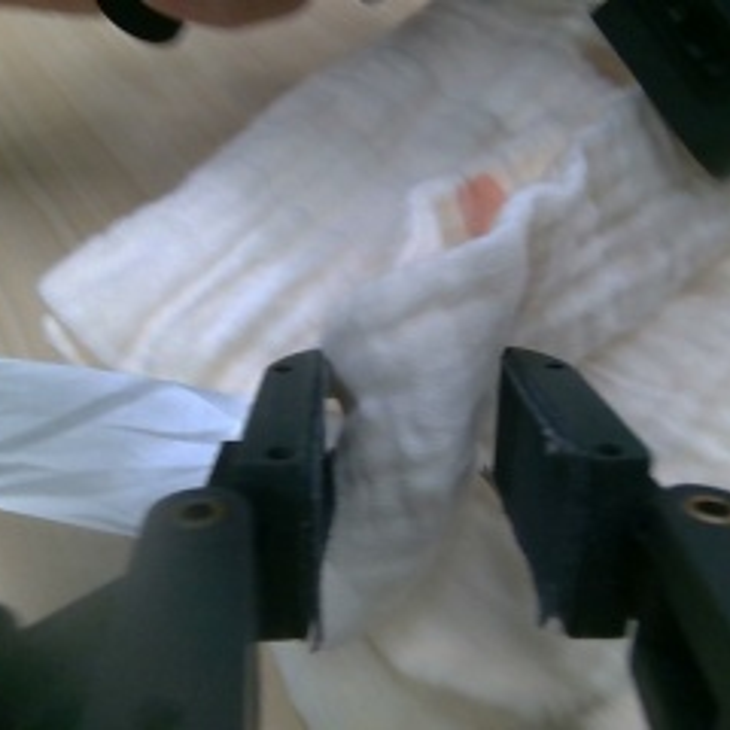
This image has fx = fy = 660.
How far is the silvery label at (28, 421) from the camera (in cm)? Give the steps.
True size ~ 3.3 cm
Opposite edges: (13, 513), (38, 363)
Size in the image = sqrt((38 - 13)**2 + (513 - 363)**2) = 152 px
Depth = focal length * true size / size in the image = 660 * 3.3 / 152 = 14.3 cm
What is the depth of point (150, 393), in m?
0.138
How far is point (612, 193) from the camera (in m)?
0.116
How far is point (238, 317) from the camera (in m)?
0.152
